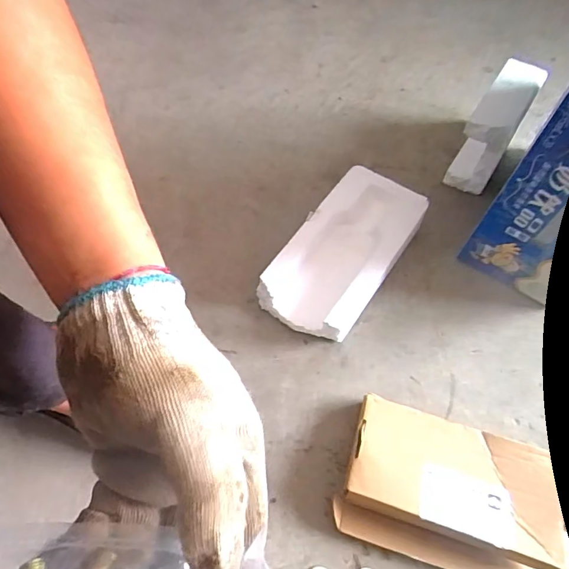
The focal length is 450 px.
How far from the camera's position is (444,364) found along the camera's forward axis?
503 mm

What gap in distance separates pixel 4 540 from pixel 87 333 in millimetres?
353

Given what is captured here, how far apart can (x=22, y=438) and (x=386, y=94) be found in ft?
2.26

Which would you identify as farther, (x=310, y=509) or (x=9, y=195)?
(x=310, y=509)

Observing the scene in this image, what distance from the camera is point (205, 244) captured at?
1.880 ft

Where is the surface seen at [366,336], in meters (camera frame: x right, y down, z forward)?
(0.095, 0.060, 0.516)

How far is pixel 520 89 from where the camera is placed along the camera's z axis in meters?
0.56

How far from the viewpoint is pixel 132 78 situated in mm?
738

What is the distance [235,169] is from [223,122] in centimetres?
9.9

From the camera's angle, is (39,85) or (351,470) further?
(351,470)

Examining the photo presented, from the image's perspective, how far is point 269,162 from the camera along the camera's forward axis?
2.101ft

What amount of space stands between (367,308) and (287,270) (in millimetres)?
107

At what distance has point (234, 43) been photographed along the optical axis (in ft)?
2.52

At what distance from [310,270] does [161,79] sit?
17.70 inches

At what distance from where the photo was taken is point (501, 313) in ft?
1.75

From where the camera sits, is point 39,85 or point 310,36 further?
point 310,36

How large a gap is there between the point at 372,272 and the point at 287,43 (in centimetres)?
49.1

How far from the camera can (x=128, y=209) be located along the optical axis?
0.737ft

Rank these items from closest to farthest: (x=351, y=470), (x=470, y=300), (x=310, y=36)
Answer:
(x=351, y=470)
(x=470, y=300)
(x=310, y=36)

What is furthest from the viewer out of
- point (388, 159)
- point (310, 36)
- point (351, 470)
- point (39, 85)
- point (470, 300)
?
point (310, 36)

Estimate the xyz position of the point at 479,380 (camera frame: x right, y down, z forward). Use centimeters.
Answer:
(21.6, 10.6, 49.5)

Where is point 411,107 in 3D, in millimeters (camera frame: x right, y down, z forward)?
(202, -282, 711)

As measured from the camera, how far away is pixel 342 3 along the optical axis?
83.7cm
